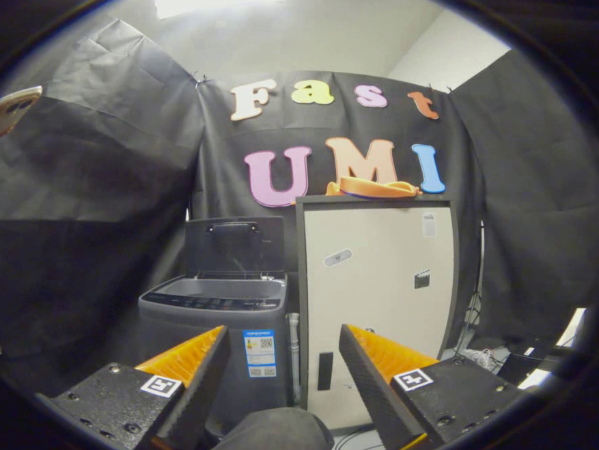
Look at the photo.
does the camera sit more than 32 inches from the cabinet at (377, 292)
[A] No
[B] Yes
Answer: A
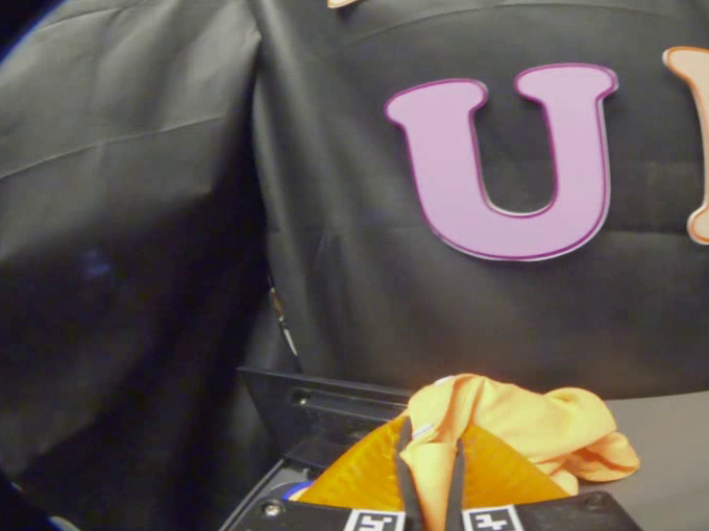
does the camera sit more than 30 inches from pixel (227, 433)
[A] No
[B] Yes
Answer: A
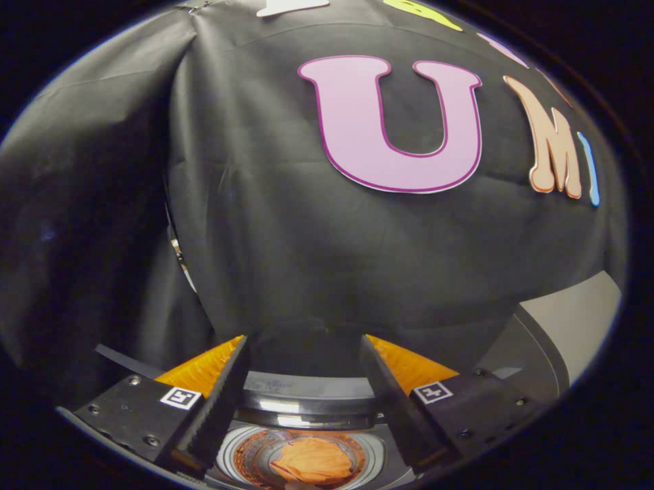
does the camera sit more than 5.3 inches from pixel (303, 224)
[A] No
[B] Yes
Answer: B
